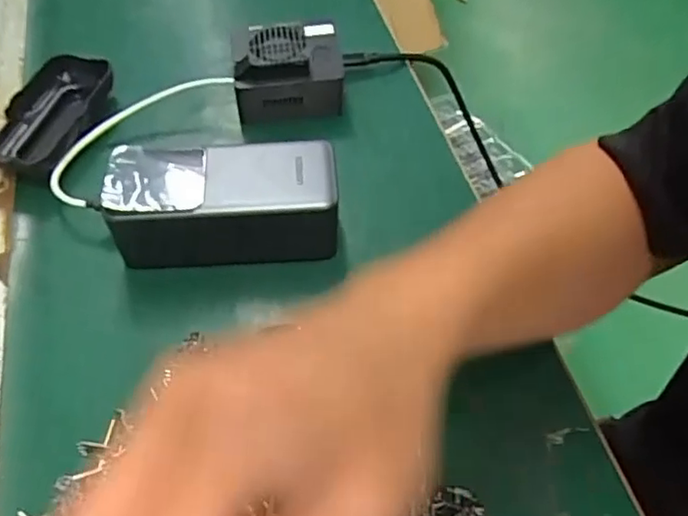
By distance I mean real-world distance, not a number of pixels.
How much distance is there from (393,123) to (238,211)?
0.519 feet

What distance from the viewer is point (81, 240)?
36.9 cm

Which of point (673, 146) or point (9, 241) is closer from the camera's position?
point (673, 146)

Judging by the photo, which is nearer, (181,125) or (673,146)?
(673,146)

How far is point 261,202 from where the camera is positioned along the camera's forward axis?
330mm

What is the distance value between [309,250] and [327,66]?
0.141 metres

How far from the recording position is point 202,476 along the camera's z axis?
14.4 cm

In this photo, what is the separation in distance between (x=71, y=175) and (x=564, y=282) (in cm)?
30.4

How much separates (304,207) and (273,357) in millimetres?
181

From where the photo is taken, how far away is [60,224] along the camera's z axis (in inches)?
14.61

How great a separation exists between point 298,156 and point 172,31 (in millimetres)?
934

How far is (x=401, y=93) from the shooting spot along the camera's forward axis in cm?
45.7

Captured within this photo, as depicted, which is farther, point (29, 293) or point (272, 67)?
point (272, 67)

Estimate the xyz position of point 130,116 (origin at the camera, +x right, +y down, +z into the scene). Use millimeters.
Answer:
(-150, -99, 415)

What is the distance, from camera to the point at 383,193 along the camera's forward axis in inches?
15.85

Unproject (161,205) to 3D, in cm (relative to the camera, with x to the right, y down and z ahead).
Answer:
(-9.9, -2.9, 32.1)

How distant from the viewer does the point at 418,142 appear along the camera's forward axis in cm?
42.9

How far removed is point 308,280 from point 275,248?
28mm

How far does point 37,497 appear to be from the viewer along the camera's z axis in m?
0.283

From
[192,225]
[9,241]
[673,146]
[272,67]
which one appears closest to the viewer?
[673,146]

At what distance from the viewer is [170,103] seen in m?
0.421

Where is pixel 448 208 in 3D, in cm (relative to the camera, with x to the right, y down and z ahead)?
(6.5, -3.1, 39.2)

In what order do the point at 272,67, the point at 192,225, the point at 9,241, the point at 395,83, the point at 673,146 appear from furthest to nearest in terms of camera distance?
1. the point at 395,83
2. the point at 272,67
3. the point at 9,241
4. the point at 192,225
5. the point at 673,146
